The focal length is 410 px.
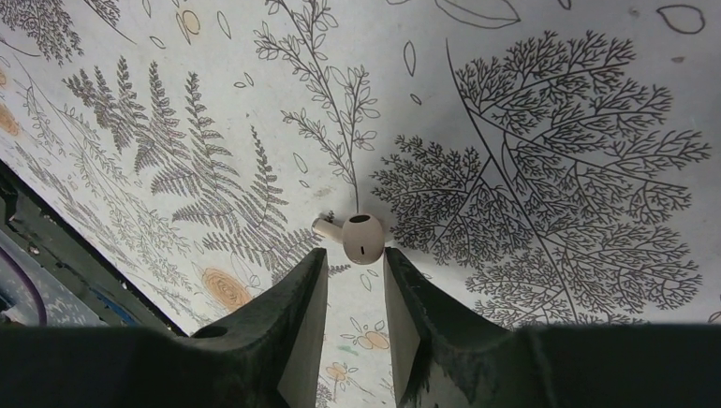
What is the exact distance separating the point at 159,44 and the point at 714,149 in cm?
16.7

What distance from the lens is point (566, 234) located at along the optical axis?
0.117m

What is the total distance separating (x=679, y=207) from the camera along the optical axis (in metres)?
0.099

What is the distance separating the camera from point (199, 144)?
16.9 centimetres

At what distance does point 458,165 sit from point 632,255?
0.054m

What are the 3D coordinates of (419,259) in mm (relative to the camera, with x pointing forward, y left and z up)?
(151, -22, -21)

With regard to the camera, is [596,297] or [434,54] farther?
[596,297]

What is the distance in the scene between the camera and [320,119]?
133mm

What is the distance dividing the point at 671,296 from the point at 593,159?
4.9cm

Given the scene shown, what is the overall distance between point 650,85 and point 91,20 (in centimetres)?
18.5

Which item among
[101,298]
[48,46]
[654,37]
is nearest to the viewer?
[654,37]

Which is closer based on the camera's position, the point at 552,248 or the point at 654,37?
the point at 654,37

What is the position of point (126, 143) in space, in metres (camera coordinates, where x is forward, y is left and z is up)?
(0.194, 0.113, 0.029)

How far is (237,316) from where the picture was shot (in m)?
0.083

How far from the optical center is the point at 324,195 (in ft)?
0.503

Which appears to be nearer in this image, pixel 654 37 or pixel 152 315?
pixel 654 37

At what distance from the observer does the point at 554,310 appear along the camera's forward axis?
136 millimetres

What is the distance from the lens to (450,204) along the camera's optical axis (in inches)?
5.10

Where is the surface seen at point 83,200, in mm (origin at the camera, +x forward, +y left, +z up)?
(259, 180, 2)

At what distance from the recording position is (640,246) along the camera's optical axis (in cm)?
10.9

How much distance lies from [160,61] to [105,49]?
31mm

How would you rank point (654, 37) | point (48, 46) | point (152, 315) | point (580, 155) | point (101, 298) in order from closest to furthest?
point (654, 37) → point (580, 155) → point (48, 46) → point (152, 315) → point (101, 298)
